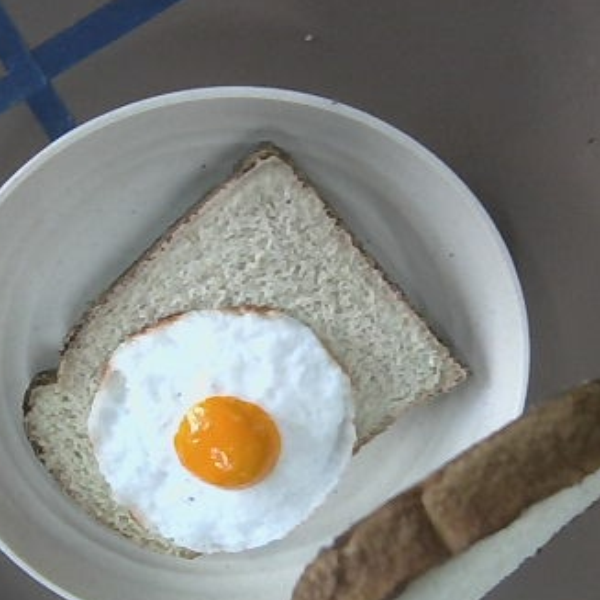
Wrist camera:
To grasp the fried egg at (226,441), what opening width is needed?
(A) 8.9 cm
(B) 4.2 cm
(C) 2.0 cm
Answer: A
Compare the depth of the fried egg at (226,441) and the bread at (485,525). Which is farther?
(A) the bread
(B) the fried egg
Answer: B
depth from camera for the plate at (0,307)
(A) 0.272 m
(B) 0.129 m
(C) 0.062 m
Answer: A
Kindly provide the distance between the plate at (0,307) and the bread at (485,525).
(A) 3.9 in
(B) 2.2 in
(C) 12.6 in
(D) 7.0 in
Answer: D
